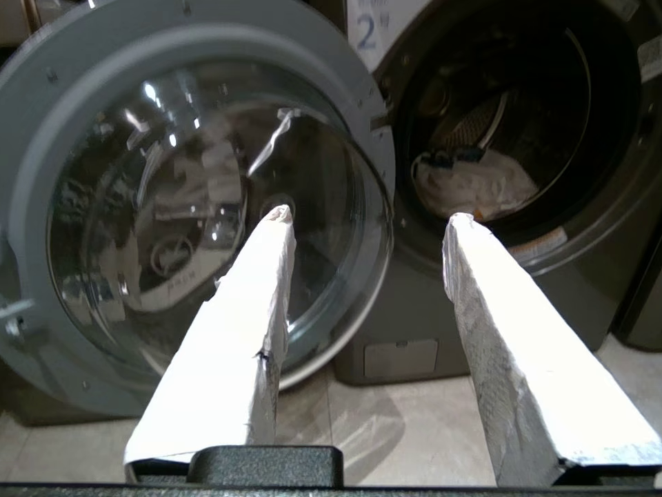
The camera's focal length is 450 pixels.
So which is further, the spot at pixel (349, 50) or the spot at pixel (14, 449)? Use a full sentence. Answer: Of the spot at pixel (349, 50) and the spot at pixel (14, 449), the more distant from the viewpoint is the spot at pixel (14, 449).
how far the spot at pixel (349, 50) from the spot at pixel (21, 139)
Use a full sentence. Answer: As the crow flies, the spot at pixel (349, 50) to the spot at pixel (21, 139) is 14.3 in.
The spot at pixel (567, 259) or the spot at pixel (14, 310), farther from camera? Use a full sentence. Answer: Of the spot at pixel (567, 259) and the spot at pixel (14, 310), the one with the larger depth is the spot at pixel (567, 259).
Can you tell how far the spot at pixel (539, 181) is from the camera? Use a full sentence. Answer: The z-distance from the camera to the spot at pixel (539, 181) is 37.3 in.
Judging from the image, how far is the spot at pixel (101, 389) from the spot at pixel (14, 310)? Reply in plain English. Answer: Straight-line distance, the spot at pixel (101, 389) to the spot at pixel (14, 310): 5.2 in.
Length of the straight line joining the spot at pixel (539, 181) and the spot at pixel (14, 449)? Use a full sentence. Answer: As the crow flies, the spot at pixel (539, 181) to the spot at pixel (14, 449) is 50.7 in.
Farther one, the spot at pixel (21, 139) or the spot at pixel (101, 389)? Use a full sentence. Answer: Seen from the camera, of the spot at pixel (21, 139) and the spot at pixel (101, 389) the further one is the spot at pixel (101, 389).
